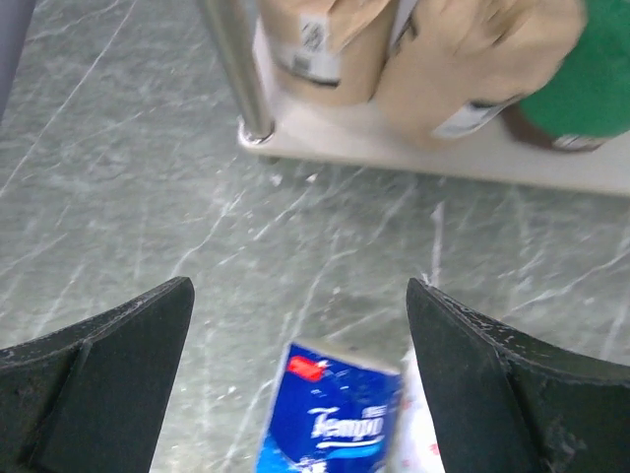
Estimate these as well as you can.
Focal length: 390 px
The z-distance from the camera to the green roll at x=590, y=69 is 257 millimeters.
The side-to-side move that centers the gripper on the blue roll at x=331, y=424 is 12 millimeters to the right.
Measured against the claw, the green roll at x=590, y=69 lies right.
